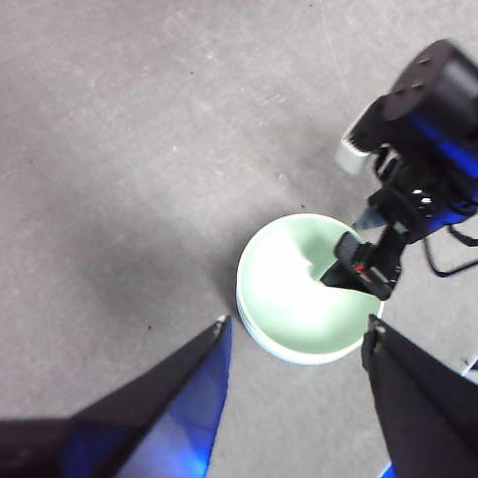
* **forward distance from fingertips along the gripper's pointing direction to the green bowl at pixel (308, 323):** 28 cm
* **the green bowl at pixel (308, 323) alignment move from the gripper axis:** right: 1 cm, down: 17 cm
